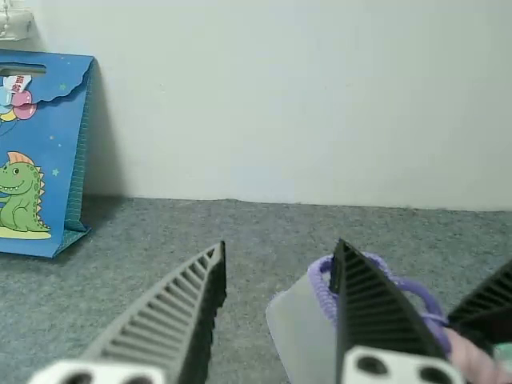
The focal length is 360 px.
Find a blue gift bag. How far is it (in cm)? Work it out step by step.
Pixel: (40, 153)
Opposite edges: (41, 256), (47, 53)
Size in the image = √((47 - 41)² + (256 - 53)²) = 203 px
True size ≈ 25.5 cm
Distance = focal length · true size / size in the image = 360 · 25.5 / 203 = 45.2 cm
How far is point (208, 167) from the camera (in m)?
0.54
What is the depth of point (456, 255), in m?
0.45
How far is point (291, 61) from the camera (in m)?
0.46
